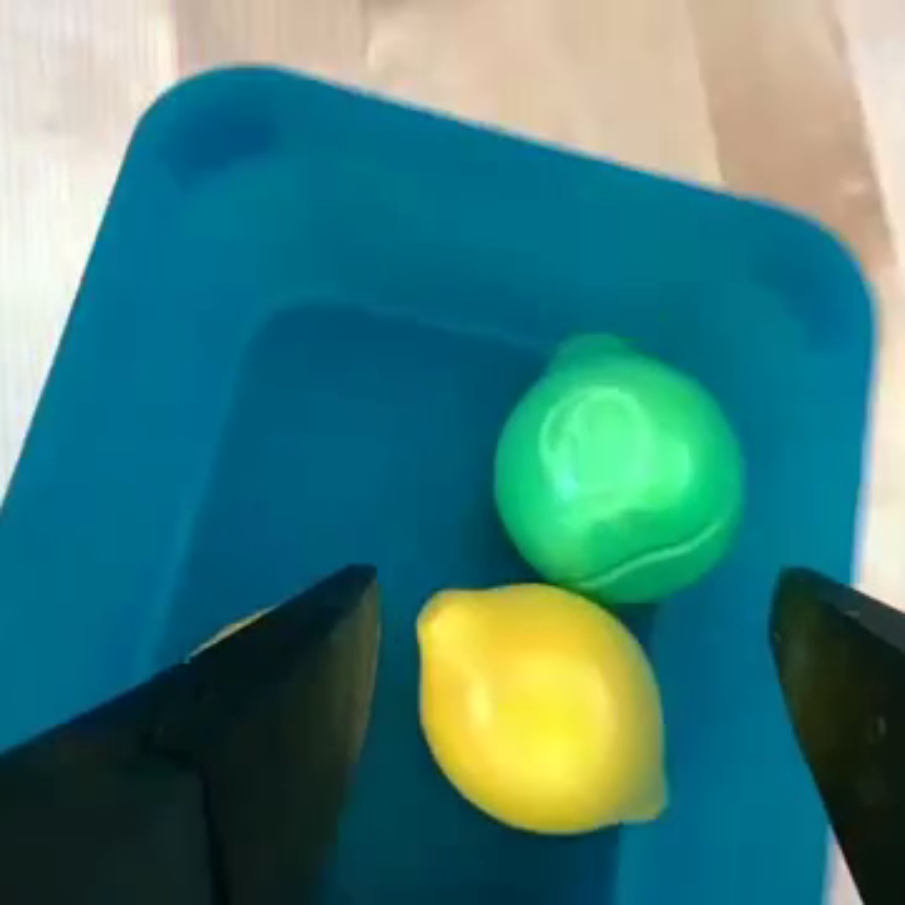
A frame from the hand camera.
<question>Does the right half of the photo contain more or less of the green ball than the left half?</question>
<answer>more</answer>
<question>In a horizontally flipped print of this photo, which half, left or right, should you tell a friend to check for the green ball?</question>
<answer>left</answer>
